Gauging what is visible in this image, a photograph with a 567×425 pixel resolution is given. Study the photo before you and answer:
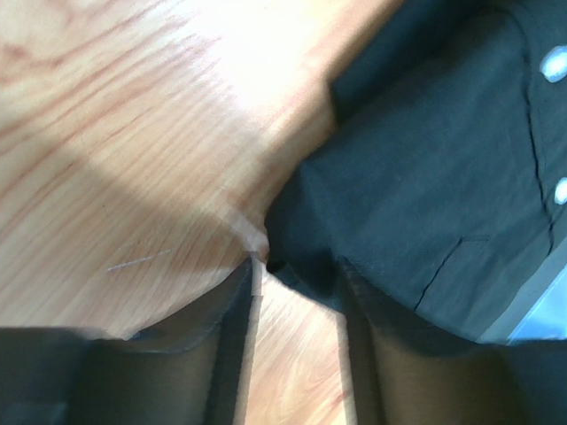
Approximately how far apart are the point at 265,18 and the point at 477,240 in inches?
5.76

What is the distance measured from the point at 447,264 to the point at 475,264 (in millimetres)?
23

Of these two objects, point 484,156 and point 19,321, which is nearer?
point 19,321

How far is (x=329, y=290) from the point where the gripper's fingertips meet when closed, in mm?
23

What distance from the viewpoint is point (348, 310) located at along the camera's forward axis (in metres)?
0.116

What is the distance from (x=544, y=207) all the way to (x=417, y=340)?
0.180m

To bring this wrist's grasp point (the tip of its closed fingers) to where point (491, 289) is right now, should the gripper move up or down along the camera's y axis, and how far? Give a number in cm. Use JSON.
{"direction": "down", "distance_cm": 2.4}

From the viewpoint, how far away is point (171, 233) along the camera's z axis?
0.424 feet

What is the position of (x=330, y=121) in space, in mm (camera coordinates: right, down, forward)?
(18, -35, 146)

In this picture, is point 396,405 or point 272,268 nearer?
point 396,405

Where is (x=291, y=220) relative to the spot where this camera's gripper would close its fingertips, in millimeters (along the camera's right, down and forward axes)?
(-3, -17, -6)

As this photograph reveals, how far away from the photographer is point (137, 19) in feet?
0.317

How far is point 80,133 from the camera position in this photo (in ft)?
0.331

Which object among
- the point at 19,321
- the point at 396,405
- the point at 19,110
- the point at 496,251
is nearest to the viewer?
the point at 396,405

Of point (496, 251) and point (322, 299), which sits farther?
point (496, 251)

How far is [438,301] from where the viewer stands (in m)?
0.196

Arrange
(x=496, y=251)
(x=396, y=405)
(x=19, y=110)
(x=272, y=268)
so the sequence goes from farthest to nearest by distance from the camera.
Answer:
1. (x=496, y=251)
2. (x=272, y=268)
3. (x=19, y=110)
4. (x=396, y=405)

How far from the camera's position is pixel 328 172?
140 mm

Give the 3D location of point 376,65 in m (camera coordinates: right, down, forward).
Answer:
(0.034, -0.054, 0.139)

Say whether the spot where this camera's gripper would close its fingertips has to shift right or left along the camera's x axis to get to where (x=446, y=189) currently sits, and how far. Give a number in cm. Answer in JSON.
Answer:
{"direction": "right", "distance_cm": 6.5}

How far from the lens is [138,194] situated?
0.384 ft

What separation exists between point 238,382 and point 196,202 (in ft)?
0.191

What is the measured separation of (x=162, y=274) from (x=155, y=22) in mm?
79

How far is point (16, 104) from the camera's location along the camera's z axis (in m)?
0.091

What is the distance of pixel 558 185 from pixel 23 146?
0.773 ft

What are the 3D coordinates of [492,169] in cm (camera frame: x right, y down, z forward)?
(9.5, -2.0, 17.0)

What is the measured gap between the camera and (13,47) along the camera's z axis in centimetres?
8.6
